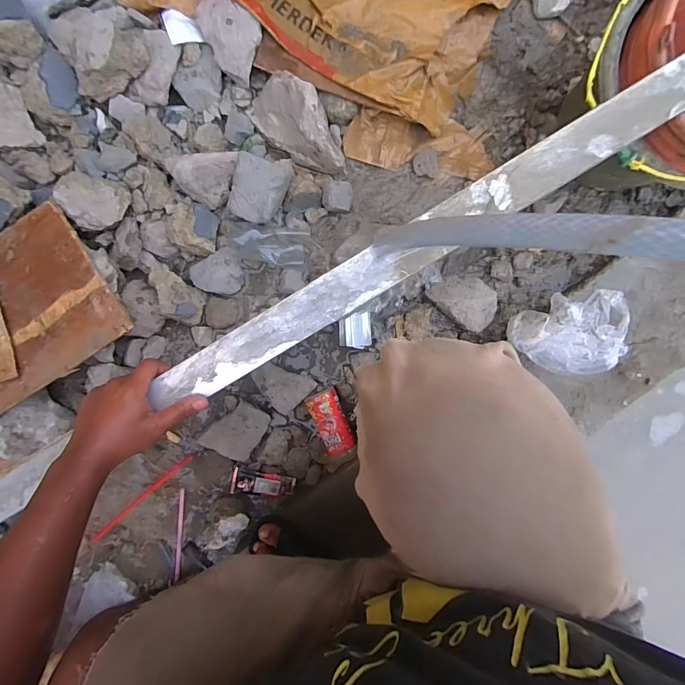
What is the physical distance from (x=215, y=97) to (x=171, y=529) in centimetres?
78.6

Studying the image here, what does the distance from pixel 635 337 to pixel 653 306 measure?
0.055 m

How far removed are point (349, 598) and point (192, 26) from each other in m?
0.852

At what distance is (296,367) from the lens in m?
0.679

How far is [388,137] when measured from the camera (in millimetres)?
667

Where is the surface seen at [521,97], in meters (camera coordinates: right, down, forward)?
(0.311, -0.426, 0.661)

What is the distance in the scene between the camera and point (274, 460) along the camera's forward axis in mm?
684

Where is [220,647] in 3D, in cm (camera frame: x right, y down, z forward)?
(-10.1, 25.1, 31.3)

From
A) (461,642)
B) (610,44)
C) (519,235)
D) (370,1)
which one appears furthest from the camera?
(370,1)

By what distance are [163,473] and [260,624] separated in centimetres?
44.7

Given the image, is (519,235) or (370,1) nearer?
(519,235)

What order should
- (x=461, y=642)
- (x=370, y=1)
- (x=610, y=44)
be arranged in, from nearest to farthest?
(x=461, y=642), (x=610, y=44), (x=370, y=1)

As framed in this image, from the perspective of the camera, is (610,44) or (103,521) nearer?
(610,44)

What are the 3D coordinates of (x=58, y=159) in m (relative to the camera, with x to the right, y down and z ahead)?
(-0.474, -0.304, 0.633)

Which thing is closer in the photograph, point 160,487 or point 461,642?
point 461,642

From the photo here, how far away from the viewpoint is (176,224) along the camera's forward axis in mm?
643

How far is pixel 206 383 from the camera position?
43.7cm

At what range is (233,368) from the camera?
434 mm

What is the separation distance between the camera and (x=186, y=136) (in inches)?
26.60

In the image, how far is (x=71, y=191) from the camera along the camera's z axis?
602 mm

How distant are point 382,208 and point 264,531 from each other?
58.1cm

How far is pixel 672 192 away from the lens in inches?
24.99

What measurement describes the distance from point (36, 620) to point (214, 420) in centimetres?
37.1
